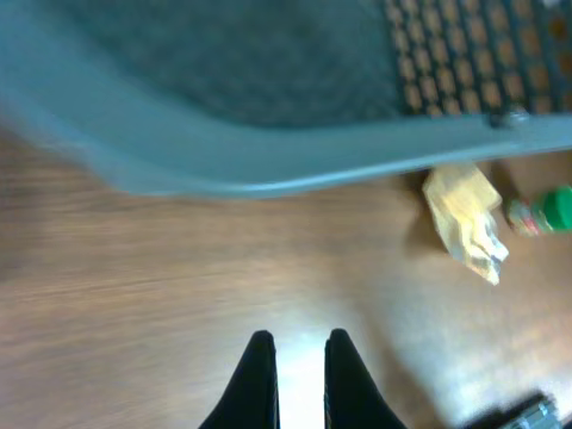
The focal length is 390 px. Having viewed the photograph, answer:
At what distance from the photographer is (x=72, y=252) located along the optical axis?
31.8 cm

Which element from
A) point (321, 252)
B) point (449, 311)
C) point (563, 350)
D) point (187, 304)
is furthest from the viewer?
point (563, 350)

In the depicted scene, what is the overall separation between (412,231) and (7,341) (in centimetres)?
42.3

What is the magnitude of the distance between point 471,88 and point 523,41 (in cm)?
6.5

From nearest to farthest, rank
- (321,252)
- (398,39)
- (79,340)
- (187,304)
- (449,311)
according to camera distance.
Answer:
1. (79,340)
2. (187,304)
3. (321,252)
4. (398,39)
5. (449,311)

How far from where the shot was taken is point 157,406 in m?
0.330

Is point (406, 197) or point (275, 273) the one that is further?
point (406, 197)

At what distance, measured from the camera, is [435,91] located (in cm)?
43.7

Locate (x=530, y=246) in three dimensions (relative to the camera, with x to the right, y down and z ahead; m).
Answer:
(0.420, 0.054, 0.626)

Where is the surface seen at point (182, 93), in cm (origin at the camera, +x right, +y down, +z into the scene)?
(-9.0, -10.7, 35.1)

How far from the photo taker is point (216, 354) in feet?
1.174

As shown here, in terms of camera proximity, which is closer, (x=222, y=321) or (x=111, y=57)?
(x=111, y=57)

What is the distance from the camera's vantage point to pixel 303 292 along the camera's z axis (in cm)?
40.8

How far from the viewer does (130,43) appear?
33.6 cm

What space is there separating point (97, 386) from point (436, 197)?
40.8 cm

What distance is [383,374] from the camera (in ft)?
1.451

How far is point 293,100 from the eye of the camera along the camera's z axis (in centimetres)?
40.6

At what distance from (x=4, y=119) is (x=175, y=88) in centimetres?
12.8

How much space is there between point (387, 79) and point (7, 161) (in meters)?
0.394

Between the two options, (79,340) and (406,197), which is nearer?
(79,340)

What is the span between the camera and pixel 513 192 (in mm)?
619

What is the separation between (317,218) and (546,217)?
1.230ft

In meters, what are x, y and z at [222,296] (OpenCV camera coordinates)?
(-0.058, 0.076, 0.368)
